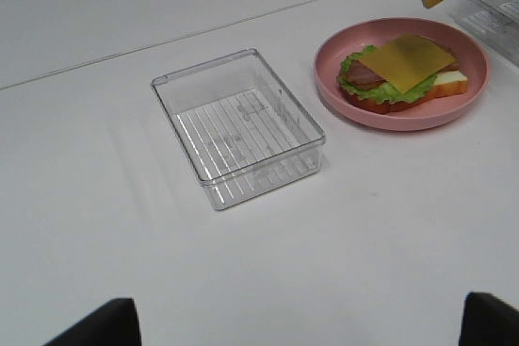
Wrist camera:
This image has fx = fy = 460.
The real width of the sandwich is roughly 14.3cm.
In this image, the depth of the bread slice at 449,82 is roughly 54.6cm.
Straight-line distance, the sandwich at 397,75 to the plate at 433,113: 6.0cm.
